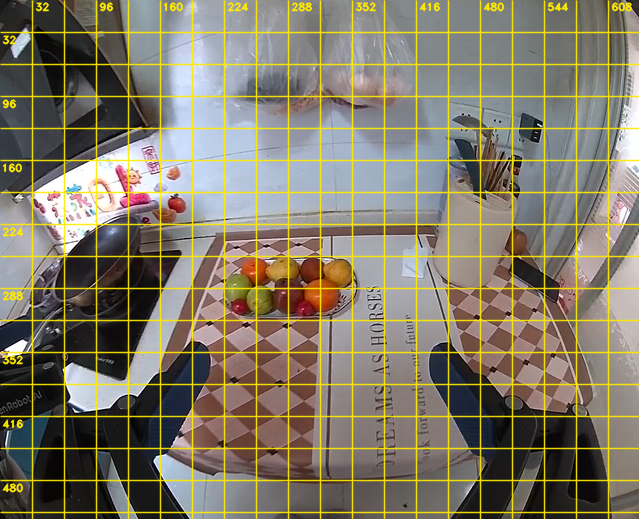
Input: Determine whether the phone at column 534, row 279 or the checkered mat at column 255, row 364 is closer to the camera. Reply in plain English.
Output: The checkered mat is nearer.
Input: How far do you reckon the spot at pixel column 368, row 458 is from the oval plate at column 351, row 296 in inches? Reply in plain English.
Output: The distance is about 12.1 inches.
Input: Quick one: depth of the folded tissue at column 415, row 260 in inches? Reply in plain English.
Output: That's 23.6 inches.
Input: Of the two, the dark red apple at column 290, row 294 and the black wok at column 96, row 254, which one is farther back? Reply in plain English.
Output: The black wok, by depth.
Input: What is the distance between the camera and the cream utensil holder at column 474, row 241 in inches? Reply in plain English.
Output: Approximately 18.5 inches.
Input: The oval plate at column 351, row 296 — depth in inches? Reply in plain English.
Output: Its depth is about 21.0 inches.
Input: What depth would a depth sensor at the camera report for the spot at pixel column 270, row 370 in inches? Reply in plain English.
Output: It's roughly 17.7 inches from the lens.
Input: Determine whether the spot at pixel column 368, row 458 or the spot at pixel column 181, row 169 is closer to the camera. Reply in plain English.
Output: I'd say the spot at pixel column 368, row 458.
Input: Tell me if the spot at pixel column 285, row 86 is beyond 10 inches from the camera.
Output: Yes
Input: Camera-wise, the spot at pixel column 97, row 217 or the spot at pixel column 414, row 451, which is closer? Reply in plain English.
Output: The spot at pixel column 414, row 451 is closer.
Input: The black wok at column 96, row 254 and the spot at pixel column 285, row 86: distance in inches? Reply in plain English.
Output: That's roughly 27.1 inches.
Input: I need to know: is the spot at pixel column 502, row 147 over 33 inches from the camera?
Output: No
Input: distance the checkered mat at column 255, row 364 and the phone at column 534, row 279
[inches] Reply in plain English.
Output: It's about 26.9 inches.
